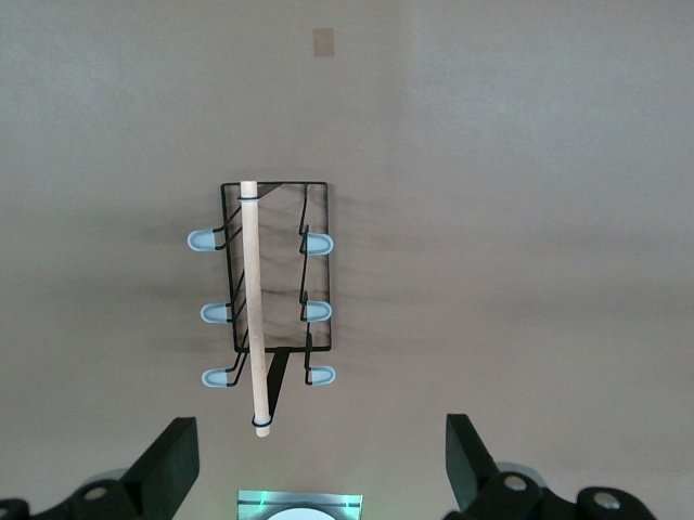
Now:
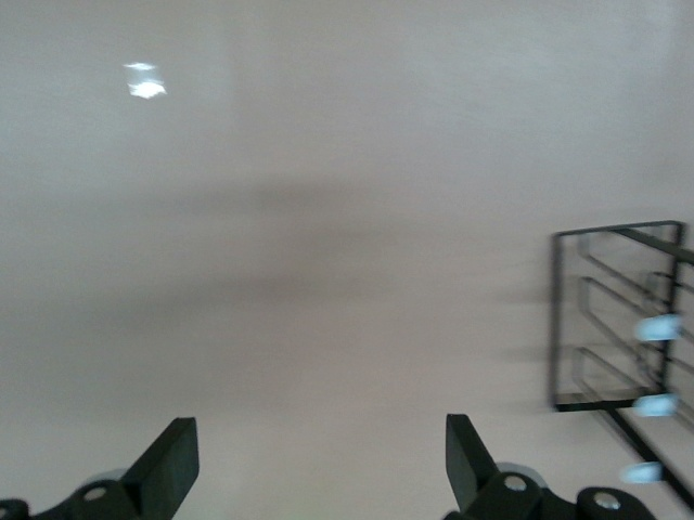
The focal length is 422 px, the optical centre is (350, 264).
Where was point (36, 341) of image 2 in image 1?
[155, 275]
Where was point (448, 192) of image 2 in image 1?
[561, 171]
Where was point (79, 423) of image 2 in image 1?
[179, 361]
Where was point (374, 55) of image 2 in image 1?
[523, 48]
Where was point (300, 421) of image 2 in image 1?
[395, 371]
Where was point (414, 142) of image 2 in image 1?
[542, 125]
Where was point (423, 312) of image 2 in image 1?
[522, 275]
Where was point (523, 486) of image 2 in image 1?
on the gripper
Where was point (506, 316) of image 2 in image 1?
[590, 284]
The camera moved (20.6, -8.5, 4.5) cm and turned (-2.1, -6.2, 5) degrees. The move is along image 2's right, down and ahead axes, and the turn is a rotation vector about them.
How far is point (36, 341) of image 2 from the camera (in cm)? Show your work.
Same point in image 1: (155, 275)
Lens distortion: small
With the camera's turn undone = (155, 275) rotated by (2.1, 6.2, -5) degrees = (209, 274)
Parallax in x = 209 - 36 = 173 px
Pixels from centre = 209 - 350 = -141 px
Depth = (focal length * move right - pixels from centre * move ahead) / parallax = (422 * 20.6 - (-141) * 4.5) / 173 = (8693.2 - (-634.5)) / 173 = 9327.7 / 173 = 53.9 cm
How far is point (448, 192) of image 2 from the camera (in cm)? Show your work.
Same point in image 1: (561, 171)
Lens distortion: small
With the camera's turn undone = (561, 171) rotated by (2.1, 6.2, -5) degrees = (614, 127)
Parallax in x = 614 - 448 = 166 px
Pixels from centre = 614 - 350 = 264 px
Depth = (focal length * move right - pixels from centre * move ahead) / parallax = (422 * 20.6 - 264 * 4.5) / 166 = (8693.2 - 1188) / 166 = 7505.2 / 166 = 45.2 cm
